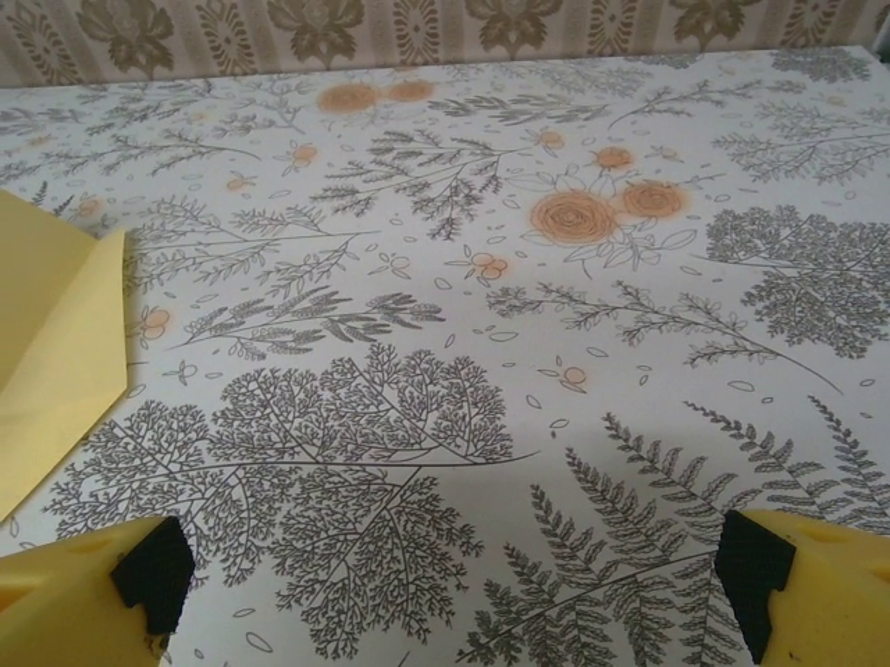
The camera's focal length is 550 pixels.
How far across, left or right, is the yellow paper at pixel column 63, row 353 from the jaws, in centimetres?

Left: 15.9 cm

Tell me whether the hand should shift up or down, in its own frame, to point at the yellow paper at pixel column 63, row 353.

Down

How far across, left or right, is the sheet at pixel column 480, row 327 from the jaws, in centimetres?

Right: 1.2 cm

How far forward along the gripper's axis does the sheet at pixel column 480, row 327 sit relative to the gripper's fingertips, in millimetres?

129 mm

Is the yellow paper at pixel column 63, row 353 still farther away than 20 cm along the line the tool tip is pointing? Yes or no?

No

